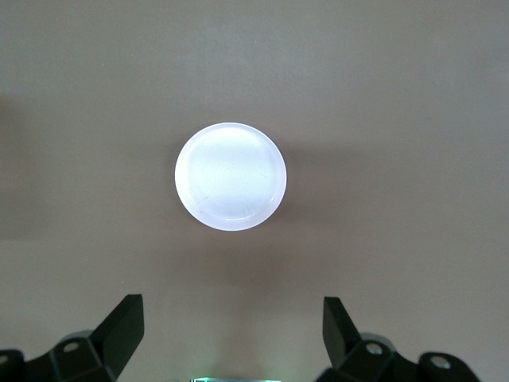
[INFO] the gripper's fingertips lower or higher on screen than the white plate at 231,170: Lower.
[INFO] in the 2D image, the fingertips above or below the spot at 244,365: Above.
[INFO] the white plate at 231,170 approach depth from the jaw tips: 365 mm.
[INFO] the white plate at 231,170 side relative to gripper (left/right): Left.
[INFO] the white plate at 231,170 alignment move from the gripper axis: Left by 29 mm; up by 54 mm.
